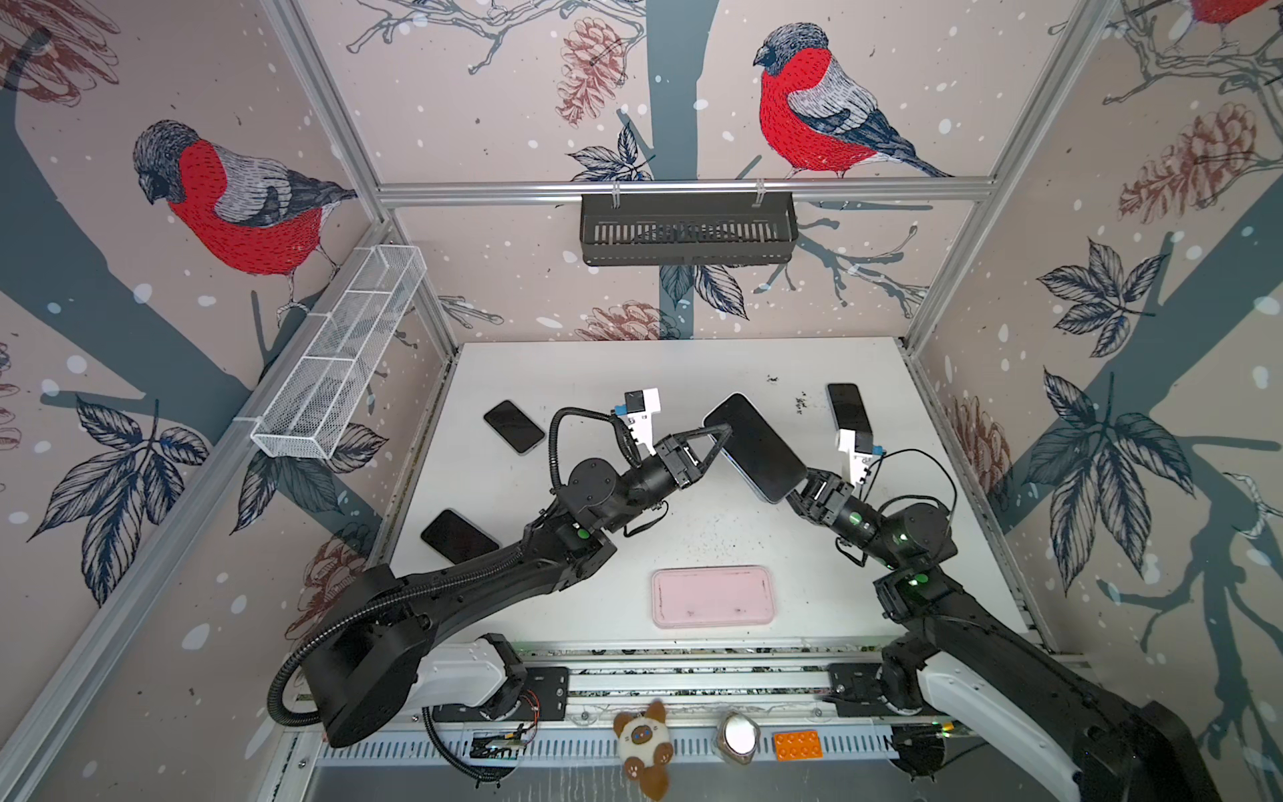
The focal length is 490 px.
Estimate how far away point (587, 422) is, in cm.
65.7
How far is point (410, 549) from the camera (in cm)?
90.6
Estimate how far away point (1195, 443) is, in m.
0.60
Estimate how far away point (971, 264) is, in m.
1.07
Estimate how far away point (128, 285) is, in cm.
53.6
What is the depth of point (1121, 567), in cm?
70.1
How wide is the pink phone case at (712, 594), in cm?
9.3
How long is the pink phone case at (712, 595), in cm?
20.5
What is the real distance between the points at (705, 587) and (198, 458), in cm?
73.8
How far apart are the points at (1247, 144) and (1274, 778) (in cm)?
70.3
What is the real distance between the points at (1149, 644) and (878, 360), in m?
0.71
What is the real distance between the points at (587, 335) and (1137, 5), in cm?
112.3
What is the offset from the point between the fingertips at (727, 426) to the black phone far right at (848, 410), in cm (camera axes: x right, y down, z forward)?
34.5, 0.1, 45.6
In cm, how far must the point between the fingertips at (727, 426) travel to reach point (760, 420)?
4.6
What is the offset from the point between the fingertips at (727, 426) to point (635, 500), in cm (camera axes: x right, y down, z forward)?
-12.2, 9.1, -3.4
